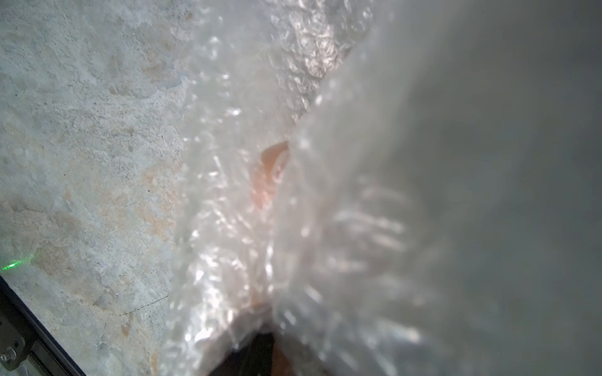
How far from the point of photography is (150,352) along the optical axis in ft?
0.70

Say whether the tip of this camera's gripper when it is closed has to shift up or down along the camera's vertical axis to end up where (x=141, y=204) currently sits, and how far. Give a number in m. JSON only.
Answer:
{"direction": "up", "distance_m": 0.035}

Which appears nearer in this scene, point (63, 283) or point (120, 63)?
point (120, 63)

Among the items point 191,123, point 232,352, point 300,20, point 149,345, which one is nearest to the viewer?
point 232,352

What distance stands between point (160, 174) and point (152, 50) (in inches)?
3.45

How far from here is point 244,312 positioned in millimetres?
79

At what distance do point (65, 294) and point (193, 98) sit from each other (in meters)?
0.26

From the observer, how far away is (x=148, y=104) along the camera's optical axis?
6.58 inches

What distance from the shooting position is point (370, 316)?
0.410 ft

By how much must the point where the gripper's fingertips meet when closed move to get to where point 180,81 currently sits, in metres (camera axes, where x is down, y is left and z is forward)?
(-0.124, 0.095, 0.063)

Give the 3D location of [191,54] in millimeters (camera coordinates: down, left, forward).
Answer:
(-88, 83, 152)

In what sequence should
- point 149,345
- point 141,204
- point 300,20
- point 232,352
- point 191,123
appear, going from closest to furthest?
point 232,352 < point 300,20 < point 191,123 < point 141,204 < point 149,345

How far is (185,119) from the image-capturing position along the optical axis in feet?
0.53

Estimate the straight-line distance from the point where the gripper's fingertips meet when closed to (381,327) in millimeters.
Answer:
62

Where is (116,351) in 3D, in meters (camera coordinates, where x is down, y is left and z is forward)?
(0.163, 0.201, 0.223)

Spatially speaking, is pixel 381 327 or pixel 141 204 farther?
pixel 141 204

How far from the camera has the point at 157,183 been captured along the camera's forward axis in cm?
17.8

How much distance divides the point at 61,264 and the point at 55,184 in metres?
0.08

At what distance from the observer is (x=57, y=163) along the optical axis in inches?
7.90

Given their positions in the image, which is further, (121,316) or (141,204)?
(121,316)

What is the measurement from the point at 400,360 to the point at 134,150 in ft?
0.80

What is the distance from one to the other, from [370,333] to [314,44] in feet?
0.44

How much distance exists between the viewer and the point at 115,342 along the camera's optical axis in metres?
0.22

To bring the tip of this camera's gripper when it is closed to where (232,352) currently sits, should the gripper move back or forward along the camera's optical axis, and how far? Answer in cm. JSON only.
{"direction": "back", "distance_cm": 3.2}

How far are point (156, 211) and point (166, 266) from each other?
0.05m

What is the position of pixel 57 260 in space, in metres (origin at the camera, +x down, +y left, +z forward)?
(0.073, 0.262, 0.223)

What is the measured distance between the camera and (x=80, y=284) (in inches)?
8.62
